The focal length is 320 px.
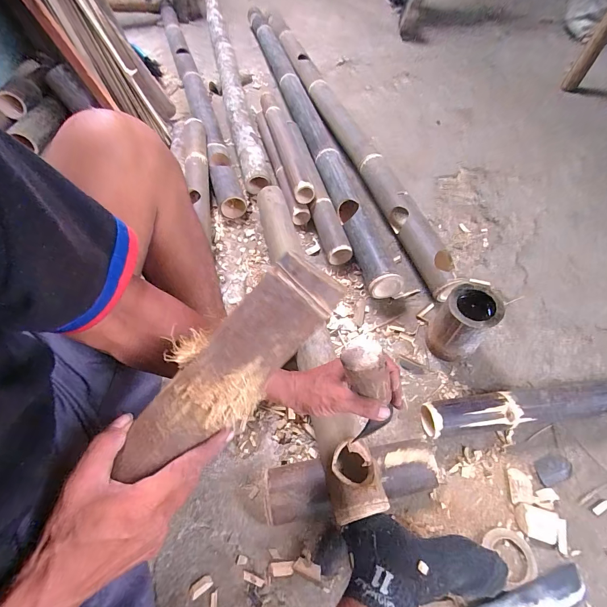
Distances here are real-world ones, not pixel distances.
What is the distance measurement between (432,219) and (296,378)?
0.72 m

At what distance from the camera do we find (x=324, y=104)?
3.675 ft

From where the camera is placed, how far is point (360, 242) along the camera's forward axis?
75.5cm

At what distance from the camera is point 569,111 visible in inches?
48.37

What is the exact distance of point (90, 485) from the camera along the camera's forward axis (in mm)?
256

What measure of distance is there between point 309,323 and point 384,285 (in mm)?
457

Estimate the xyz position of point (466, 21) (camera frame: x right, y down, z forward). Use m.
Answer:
(0.710, -1.227, 1.399)

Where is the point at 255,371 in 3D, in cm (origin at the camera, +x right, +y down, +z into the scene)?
(-4.1, 5.9, 27.7)

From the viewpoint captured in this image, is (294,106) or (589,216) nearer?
(589,216)

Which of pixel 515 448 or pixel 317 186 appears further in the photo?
pixel 317 186

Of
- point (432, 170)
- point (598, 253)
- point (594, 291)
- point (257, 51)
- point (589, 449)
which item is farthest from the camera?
point (257, 51)

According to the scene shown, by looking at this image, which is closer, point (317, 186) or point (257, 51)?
point (317, 186)

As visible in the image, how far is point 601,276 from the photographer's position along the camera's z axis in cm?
79.5

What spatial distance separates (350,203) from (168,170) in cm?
56.1

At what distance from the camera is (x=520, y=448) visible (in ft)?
1.90

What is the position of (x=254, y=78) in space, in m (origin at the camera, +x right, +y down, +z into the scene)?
(-0.198, -0.917, 1.313)

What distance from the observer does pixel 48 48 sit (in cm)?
80.9

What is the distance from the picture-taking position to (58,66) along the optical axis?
0.83 metres

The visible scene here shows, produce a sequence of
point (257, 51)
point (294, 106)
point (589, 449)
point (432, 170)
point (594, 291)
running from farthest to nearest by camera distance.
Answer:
point (257, 51), point (294, 106), point (432, 170), point (594, 291), point (589, 449)

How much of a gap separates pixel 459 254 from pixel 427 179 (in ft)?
1.05

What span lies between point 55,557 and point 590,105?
1.88 meters

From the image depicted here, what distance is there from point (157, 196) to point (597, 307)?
92.4cm

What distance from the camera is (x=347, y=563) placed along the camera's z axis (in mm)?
494
